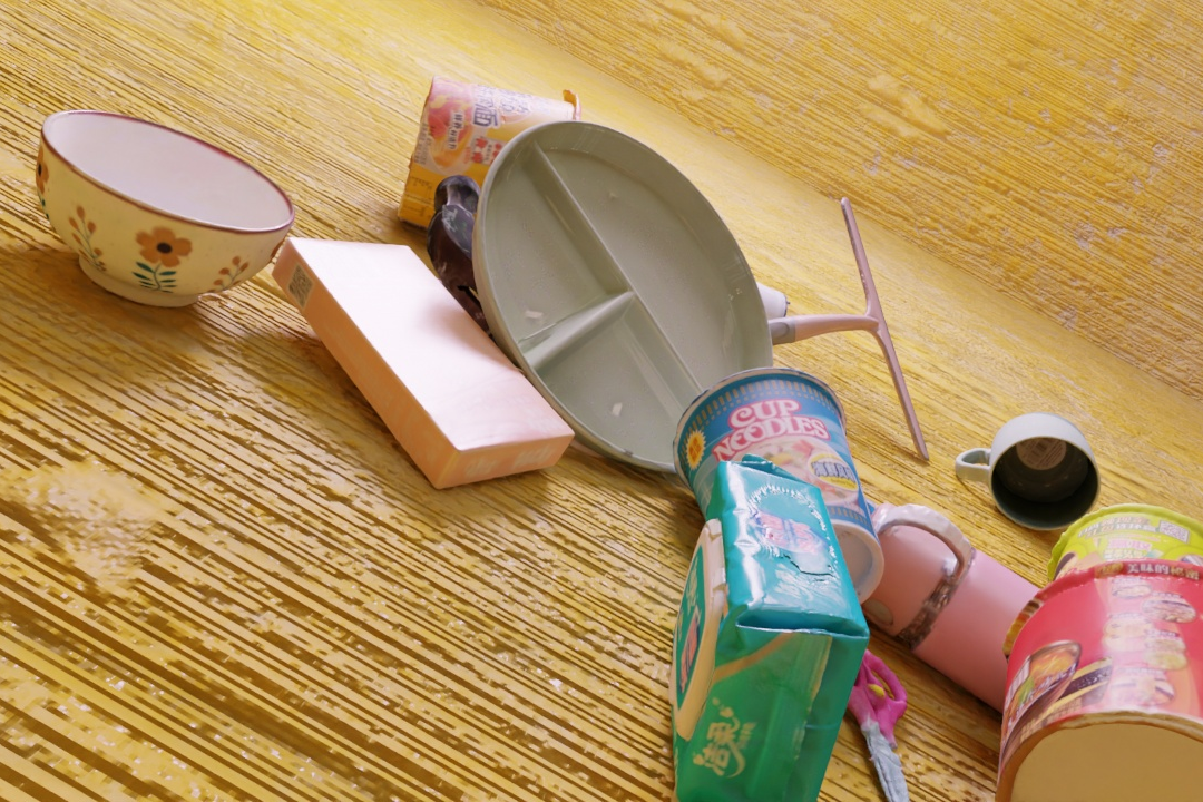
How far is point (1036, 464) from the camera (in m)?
0.841
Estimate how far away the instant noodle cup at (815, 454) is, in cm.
52.3
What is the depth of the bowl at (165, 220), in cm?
48.6
